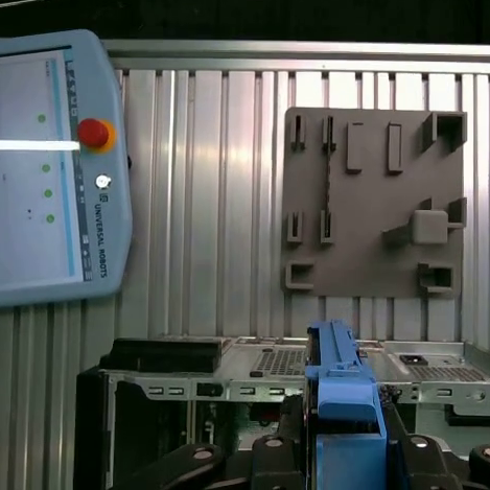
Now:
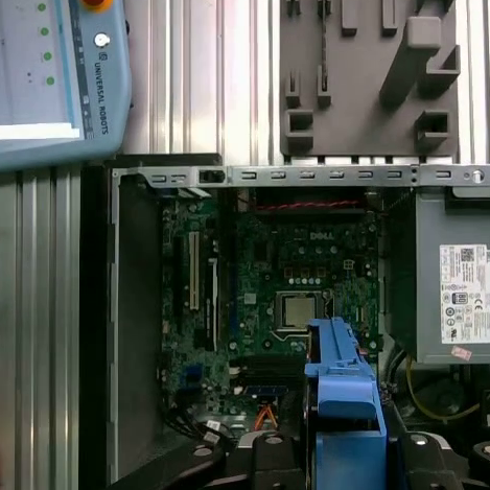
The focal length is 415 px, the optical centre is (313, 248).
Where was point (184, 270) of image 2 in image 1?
[181, 411]
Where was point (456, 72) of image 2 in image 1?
[461, 225]
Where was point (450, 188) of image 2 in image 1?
[451, 404]
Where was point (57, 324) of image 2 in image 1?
[52, 456]
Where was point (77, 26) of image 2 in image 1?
[79, 164]
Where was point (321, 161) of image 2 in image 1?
[322, 302]
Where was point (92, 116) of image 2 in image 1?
[91, 257]
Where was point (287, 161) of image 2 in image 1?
[288, 300]
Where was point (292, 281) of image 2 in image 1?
hidden
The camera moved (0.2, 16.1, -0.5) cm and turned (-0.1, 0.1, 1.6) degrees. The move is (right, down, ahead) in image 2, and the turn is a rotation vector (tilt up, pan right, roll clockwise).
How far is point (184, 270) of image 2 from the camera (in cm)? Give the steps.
Same point in image 1: (181, 411)
Lens distortion: small
Corrected for the turn = (181, 411) rotated by (0.1, -0.1, -1.6) degrees = (185, 414)
Parallax in y = 414 - 270 = 144 px
Pixels from centre = 414 - 248 = 166 px
Depth = (focal length * move down - pixels from centre * move ahead) / parallax = (415 * 16.1 - 166 * (-0.5)) / 144 = (6681.5 - (-83)) / 144 = 6764.5 / 144 = 47.0 cm
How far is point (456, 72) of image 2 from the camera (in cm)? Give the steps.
Same point in image 1: (461, 225)
Lens distortion: small
Corrected for the turn = (461, 225) rotated by (0.1, -0.1, -1.6) degrees = (459, 220)
Parallax in y = 220 - 72 = 148 px
Pixels from centre = 220 - 248 = -28 px
Depth = (focal length * move down - pixels from centre * move ahead) / parallax = (415 * 16.1 - (-28) * (-0.5)) / 148 = (6681.5 - 14) / 148 = 6667.5 / 148 = 45.1 cm
